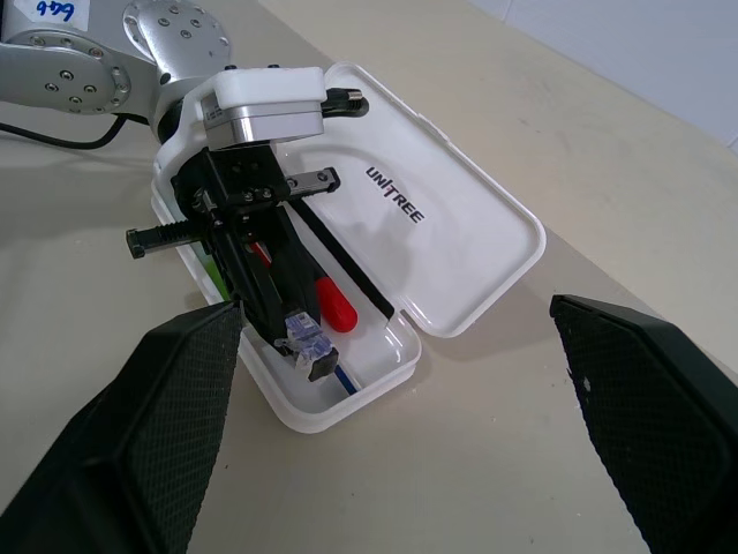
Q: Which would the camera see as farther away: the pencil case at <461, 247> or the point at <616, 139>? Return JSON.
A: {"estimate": "point at <616, 139>"}
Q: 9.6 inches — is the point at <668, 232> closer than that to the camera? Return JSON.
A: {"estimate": false}
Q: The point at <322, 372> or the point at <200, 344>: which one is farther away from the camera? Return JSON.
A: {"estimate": "point at <322, 372>"}
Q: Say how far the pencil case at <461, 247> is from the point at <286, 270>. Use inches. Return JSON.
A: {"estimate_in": 4.2}
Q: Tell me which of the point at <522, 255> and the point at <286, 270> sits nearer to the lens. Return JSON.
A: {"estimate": "point at <286, 270>"}
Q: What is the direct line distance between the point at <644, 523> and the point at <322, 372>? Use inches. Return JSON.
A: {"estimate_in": 5.9}
